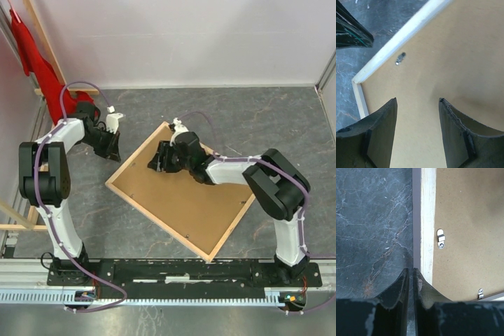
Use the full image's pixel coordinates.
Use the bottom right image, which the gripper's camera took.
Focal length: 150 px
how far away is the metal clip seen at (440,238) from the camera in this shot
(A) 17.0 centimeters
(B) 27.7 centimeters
(A) 17.0 centimeters
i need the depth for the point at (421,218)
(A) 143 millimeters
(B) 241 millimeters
(A) 143 millimeters
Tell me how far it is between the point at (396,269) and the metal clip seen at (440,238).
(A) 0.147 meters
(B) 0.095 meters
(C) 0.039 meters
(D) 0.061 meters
(D) 0.061 meters
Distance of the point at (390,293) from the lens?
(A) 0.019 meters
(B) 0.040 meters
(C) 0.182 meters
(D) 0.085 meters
(D) 0.085 meters
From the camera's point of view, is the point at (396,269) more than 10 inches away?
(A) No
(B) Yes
(A) No
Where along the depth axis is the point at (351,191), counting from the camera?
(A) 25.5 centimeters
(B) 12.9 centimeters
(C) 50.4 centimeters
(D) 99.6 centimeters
(B) 12.9 centimeters
